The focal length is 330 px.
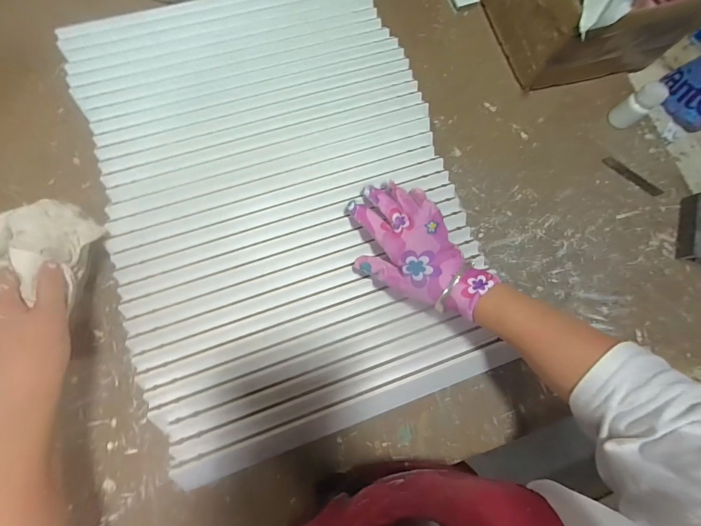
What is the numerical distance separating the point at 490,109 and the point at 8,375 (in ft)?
2.131

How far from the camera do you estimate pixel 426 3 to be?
544mm

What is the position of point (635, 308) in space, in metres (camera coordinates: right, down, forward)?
(0.396, 0.062, 0.453)

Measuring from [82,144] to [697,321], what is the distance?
2.908 ft

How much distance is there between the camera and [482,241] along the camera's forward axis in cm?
46.2

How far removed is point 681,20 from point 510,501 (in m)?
0.664

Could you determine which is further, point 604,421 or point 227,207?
point 227,207

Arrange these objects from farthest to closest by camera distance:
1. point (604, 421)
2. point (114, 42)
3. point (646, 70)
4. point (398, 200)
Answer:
point (646, 70) > point (114, 42) > point (398, 200) > point (604, 421)

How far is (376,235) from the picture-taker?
378 millimetres

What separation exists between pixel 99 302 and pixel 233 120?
0.287 m

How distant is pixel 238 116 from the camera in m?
0.433

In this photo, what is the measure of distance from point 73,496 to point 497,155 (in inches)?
27.42

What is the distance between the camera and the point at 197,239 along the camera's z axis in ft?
1.330

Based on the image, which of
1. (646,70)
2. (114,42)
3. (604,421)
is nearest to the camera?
(604,421)

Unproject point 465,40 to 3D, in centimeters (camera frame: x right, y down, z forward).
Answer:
(18.8, -36.2, 53.2)

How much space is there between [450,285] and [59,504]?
1.263 ft

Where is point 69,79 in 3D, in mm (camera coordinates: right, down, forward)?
(-366, -239, 425)

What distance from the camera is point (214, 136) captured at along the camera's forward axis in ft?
1.395

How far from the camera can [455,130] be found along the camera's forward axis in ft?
1.646

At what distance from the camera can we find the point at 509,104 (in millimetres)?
520

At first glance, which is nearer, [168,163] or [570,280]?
[168,163]

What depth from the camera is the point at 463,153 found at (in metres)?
0.491

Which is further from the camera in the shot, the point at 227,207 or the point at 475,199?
the point at 475,199
